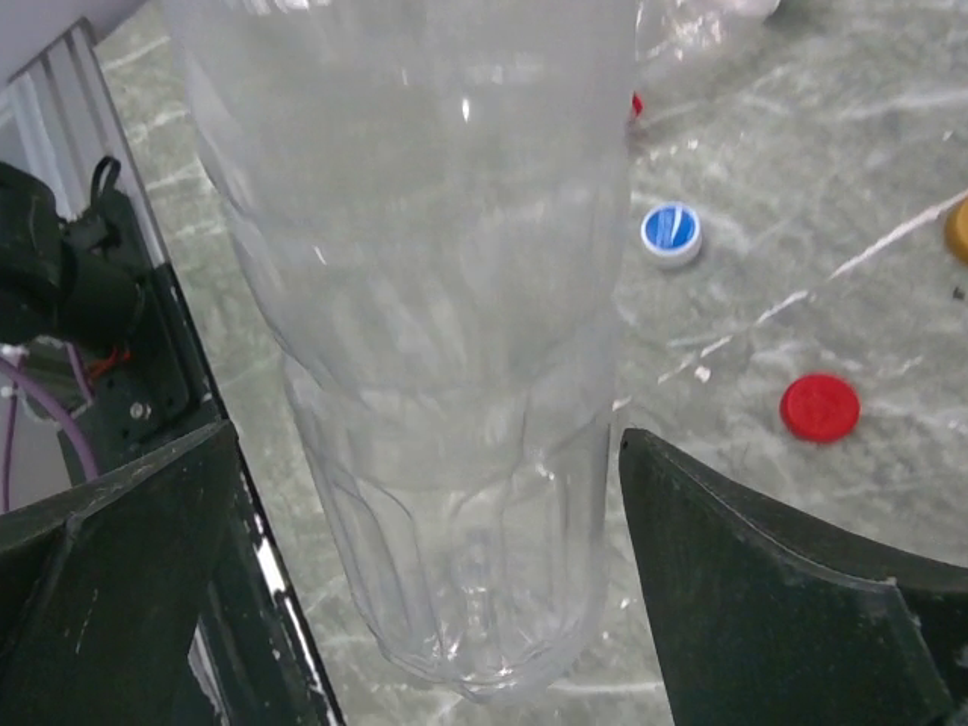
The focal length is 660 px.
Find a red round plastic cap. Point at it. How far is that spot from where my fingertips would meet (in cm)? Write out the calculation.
Where the fingertips would meet: pixel (424, 442), depth ≈ 14.9 cm
Red round plastic cap: pixel (819, 401), depth ≈ 29.6 cm
Forward = object depth − fingertip depth = 29.6 − 14.9 = 14.7 cm
Right of the fingertips ≈ 17.3 cm
Down from the fingertips ≈ 0.0 cm
Distance = √(forward² + right² + down²) = √(14.7² + 17.3² + 0.0²) = 22.7 cm
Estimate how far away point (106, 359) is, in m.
0.450
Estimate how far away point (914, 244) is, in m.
0.307
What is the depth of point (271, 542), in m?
0.390
